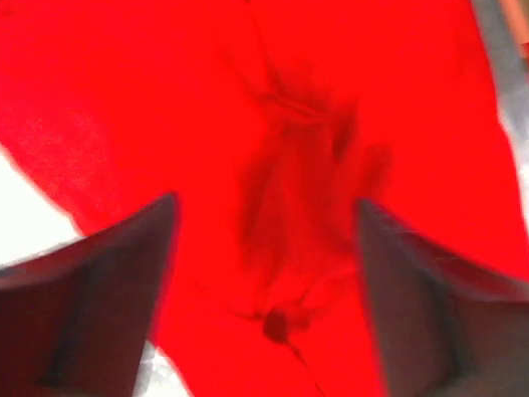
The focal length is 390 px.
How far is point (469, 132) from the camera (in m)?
0.193
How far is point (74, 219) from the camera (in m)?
0.217
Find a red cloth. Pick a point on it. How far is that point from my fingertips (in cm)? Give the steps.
Where the fingertips would meet: at (265, 205), depth: about 14.9 cm
Red cloth: at (275, 69), depth: about 19.1 cm
Forward = object depth - fingertip depth = 19.1 - 14.9 = 4.2 cm
Right of the fingertips: about 0.3 cm
Down from the fingertips: about -6.1 cm
Distance = sqrt(forward^2 + right^2 + down^2) = sqrt(4.2^2 + 0.3^2 + (-6.1)^2) = 7.4 cm
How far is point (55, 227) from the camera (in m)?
0.224
